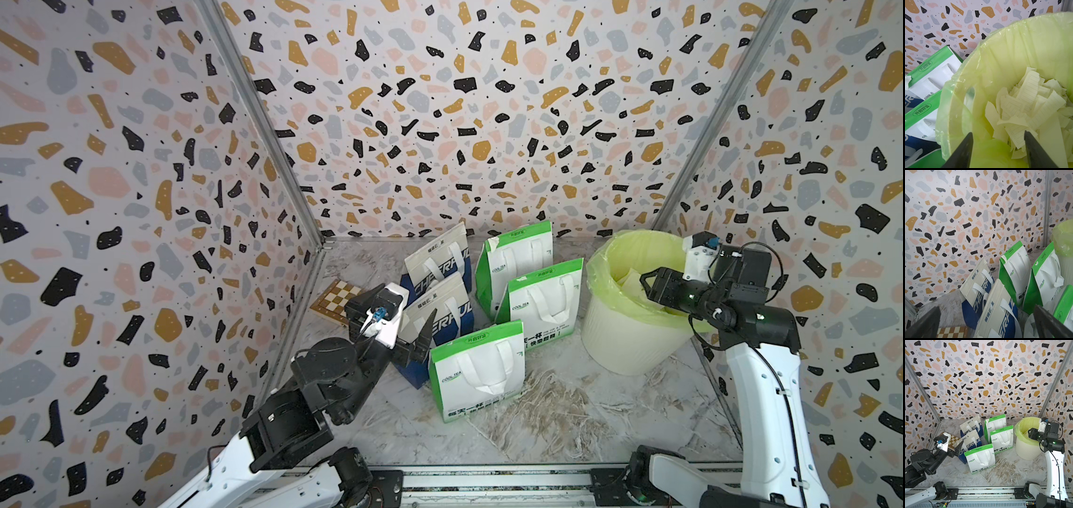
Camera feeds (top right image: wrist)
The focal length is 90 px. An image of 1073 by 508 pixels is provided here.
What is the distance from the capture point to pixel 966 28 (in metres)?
0.51

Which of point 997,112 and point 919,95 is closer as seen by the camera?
point 997,112

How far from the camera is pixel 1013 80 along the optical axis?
294mm

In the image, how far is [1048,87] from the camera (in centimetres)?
26.1

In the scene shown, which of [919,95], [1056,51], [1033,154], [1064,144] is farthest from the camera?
[919,95]

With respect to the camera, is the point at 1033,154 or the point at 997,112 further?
the point at 997,112

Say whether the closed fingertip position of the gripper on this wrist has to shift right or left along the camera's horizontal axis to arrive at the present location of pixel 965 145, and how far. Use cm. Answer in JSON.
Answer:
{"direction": "left", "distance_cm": 3.0}

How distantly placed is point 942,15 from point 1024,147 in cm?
56.7

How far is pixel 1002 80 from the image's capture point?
25.7 cm

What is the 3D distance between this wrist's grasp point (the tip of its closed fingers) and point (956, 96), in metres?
0.10

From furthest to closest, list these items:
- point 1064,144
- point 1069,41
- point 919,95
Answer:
point 919,95 > point 1064,144 > point 1069,41

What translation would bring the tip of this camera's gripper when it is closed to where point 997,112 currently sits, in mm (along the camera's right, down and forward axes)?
(11, 18, 148)

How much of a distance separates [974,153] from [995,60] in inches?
6.40

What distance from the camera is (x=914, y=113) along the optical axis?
240mm

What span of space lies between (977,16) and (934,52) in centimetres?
36.8

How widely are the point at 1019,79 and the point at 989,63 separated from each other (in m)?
0.14

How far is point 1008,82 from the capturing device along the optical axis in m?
0.28

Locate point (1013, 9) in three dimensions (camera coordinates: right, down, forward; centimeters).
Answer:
(11.5, -31.9, 41.9)

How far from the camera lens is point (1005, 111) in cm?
26.1

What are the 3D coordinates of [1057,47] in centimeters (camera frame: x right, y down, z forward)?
(13.6, -6.8, 17.1)

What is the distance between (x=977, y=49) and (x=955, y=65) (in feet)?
0.60

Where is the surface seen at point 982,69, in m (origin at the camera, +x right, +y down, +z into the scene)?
(-0.013, -0.027, 0.195)

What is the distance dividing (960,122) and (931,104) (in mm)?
120

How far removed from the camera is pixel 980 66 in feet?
0.62

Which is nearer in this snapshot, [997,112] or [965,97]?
[965,97]

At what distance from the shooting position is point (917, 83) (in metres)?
0.34

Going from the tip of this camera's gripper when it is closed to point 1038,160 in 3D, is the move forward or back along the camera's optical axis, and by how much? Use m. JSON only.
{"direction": "back", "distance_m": 0.033}
